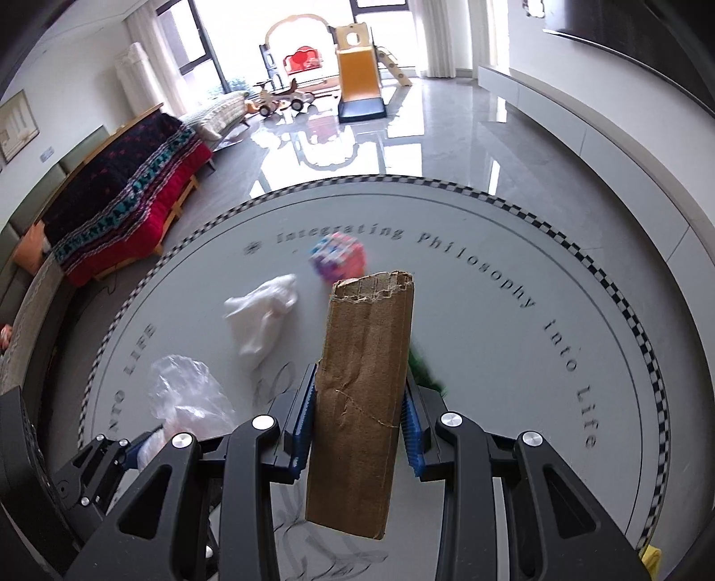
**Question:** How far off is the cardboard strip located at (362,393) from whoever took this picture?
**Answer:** 9.1 cm

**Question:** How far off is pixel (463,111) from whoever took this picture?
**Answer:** 158.4 cm

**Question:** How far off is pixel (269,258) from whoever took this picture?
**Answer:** 32.5 cm

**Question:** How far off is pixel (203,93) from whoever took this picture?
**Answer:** 228.2 cm

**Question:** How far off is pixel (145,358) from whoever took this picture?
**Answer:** 27.2 cm

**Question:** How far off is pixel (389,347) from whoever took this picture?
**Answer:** 9.5 cm

